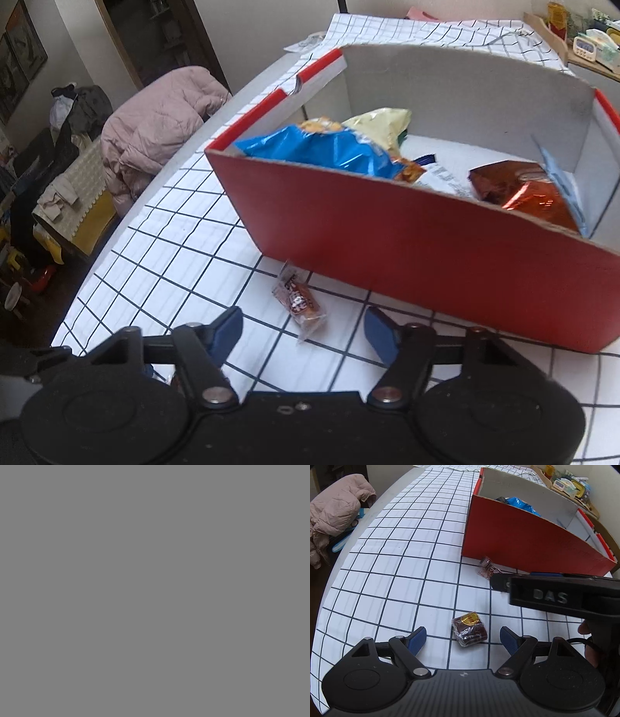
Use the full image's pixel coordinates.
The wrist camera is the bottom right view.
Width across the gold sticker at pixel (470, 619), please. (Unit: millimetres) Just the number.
18
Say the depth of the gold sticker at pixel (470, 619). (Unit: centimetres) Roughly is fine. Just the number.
15
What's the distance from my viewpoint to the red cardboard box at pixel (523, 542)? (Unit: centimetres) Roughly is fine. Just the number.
18
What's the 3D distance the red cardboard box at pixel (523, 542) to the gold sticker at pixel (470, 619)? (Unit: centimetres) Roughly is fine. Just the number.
13
